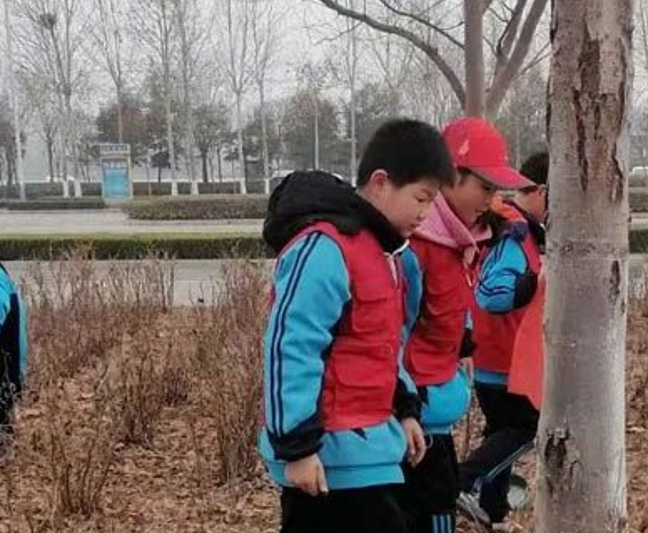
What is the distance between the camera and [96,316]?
23.0 ft

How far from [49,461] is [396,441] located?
6.70 ft

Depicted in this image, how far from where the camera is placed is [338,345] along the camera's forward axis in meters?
2.25

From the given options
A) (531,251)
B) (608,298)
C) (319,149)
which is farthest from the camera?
(319,149)

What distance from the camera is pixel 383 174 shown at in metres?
2.31

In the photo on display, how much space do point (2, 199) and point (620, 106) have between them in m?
38.8

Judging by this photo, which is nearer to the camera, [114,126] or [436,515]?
[436,515]

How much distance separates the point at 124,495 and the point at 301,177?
7.31 ft

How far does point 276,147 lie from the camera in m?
46.2

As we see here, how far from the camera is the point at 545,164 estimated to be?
12.1 feet

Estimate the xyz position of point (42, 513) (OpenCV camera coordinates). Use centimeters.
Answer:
(-104, 92, 378)

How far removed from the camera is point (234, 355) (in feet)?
16.9

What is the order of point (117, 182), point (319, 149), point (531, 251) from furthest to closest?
point (319, 149), point (117, 182), point (531, 251)

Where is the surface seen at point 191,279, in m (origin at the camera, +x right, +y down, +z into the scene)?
(-1.75, 0.19, 13.69)

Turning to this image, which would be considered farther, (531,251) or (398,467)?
(531,251)

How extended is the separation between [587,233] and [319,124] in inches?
1644

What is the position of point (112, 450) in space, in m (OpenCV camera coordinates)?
(-0.86, 0.75, 4.17)

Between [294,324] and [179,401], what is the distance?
11.6 ft

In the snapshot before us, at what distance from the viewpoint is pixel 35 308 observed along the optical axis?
727cm

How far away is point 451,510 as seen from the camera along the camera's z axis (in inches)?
109

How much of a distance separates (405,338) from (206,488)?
5.55 feet

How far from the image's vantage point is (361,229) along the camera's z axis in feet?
7.39

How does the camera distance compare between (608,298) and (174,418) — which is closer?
(608,298)
